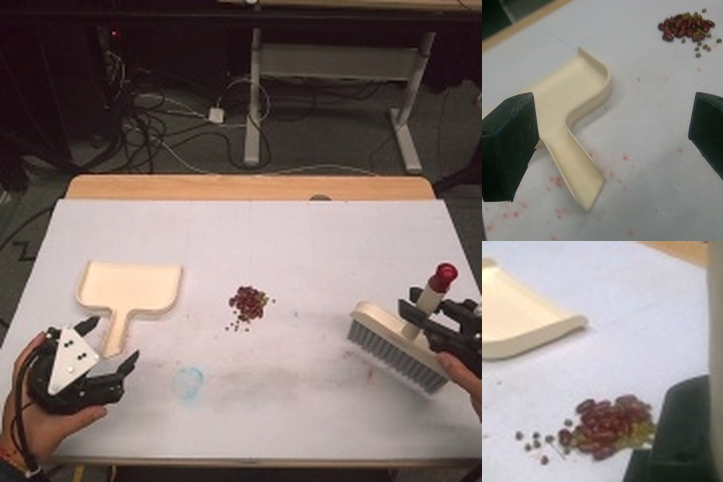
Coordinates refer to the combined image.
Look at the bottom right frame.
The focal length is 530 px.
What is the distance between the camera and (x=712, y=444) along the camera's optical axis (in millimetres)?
79

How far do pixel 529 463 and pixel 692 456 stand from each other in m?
0.286

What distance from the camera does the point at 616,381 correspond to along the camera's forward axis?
0.422 metres

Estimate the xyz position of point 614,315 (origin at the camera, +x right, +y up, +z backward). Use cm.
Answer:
(1.4, 4.3, -51.4)

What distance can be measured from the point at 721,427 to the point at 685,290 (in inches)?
19.19

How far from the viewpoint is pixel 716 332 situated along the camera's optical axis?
2.64 inches

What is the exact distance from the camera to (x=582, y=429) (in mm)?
374

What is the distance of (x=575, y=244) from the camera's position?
2.179ft

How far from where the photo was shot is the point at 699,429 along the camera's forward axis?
0.085m

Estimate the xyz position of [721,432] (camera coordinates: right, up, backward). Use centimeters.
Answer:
(1.7, -1.0, -7.4)

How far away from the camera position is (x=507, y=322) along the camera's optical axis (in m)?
0.516

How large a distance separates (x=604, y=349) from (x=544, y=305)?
9.9 cm

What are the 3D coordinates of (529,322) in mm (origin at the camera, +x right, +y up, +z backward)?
(-62, 34, -513)

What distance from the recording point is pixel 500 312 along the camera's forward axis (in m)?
0.532

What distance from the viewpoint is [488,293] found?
569 mm
